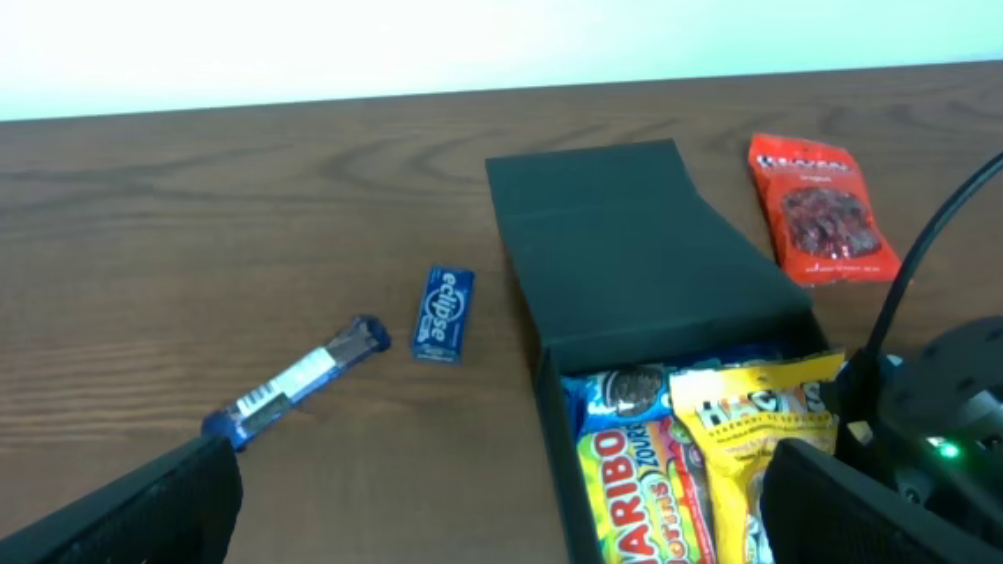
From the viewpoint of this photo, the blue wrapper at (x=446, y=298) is 46.7cm away.
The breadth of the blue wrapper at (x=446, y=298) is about 3.8cm.
